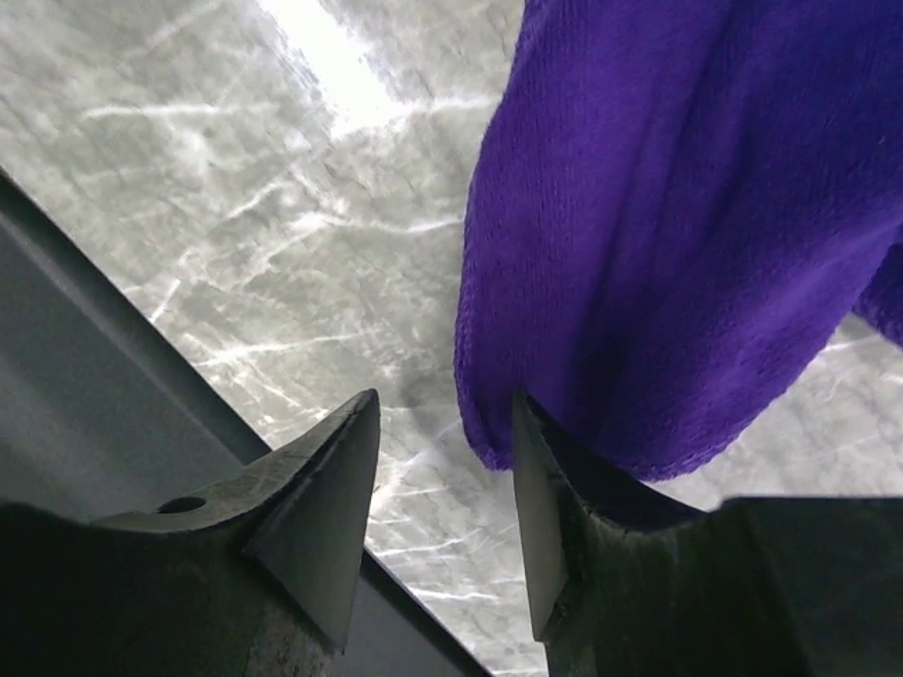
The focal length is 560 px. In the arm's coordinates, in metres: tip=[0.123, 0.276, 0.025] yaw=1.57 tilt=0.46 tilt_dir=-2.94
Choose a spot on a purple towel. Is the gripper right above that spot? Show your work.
Purple towel: pixel (685, 208)
Spot straight below the gripper: (450, 376)
Offset right in the image: about 0.055 m
Offset up in the image: about 0.053 m
Image right, in the arm's axes = (cos(yaw), sin(yaw)) = (cos(1.57), sin(1.57)) = (0.001, 1.000)
Image up, in the arm's axes = (-sin(yaw), cos(yaw)) = (-1.000, 0.001)
Move = offset right * image right + offset up * image up = 0.055 * (0.001, 1.000) + 0.053 * (-1.000, 0.001) = (-0.053, 0.055) m
Target = tip + move = (0.123, 0.276) + (-0.053, 0.055) = (0.070, 0.331) m
Distance to move = sqrt((-0.053)^2 + 0.055^2) = 0.076 m
Lined up (within 0.02 m)? 0.076 >= 0.02, so no
